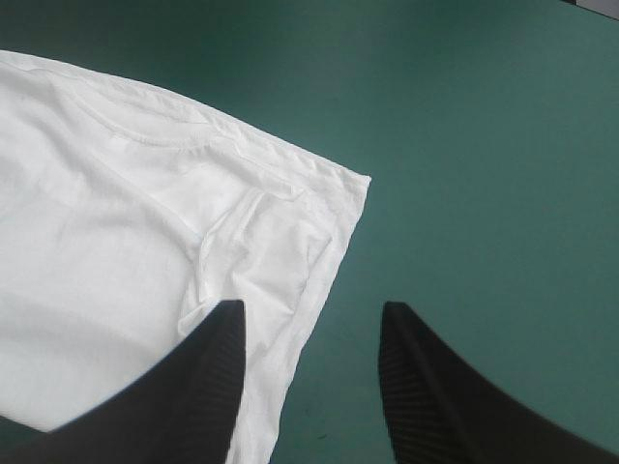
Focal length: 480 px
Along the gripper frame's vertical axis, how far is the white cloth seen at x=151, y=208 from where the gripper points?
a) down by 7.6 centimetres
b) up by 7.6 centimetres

a)

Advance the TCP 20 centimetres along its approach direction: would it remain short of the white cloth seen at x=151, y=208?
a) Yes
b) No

a)

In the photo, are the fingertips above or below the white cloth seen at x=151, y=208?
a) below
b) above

a)

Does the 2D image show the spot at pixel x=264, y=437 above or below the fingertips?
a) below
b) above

a)

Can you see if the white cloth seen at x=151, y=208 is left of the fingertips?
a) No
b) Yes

b)

